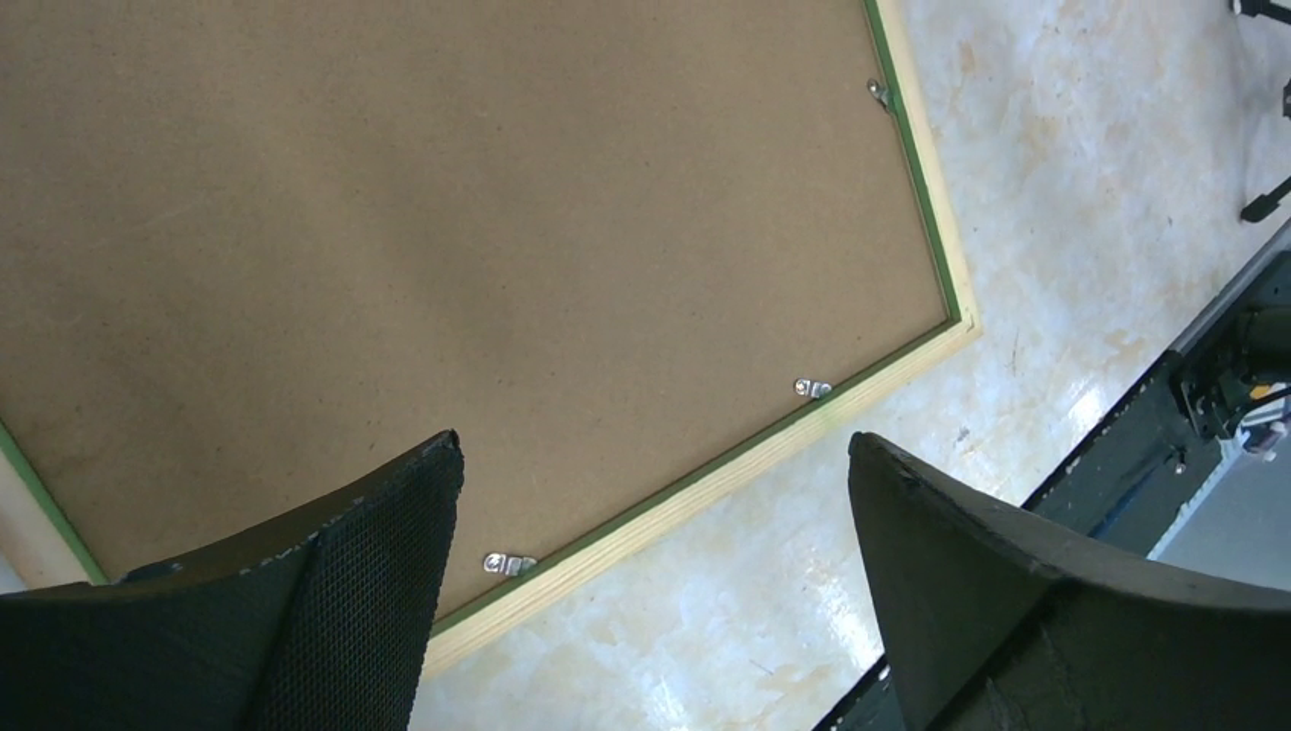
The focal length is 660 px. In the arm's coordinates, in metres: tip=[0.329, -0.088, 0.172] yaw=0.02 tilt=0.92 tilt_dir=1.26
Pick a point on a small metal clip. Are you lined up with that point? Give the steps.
Small metal clip: pixel (504, 564)
Going straight down, the gripper lands at: (517, 402)
Error right in the image ≈ -0.006 m
Error up in the image ≈ -0.071 m
Image right, in the arm's axes = (cos(yaw), sin(yaw)) = (cos(0.02), sin(0.02)) = (1.000, 0.020)
Image up, in the arm's axes = (-sin(yaw), cos(yaw)) = (-0.020, 1.000)
Move = error right * image right + error up * image up = -0.006 * (1.000, 0.020) + (-0.071) * (-0.020, 1.000) = (-0.005, -0.071) m
Goal = tip + move = (0.329, -0.088) + (-0.005, -0.071) = (0.324, -0.159) m
Length of the move = sqrt((-0.005)^2 + (-0.071)^2) = 0.071 m
Lined up (within 0.02 m)? 0.071 >= 0.02, so no
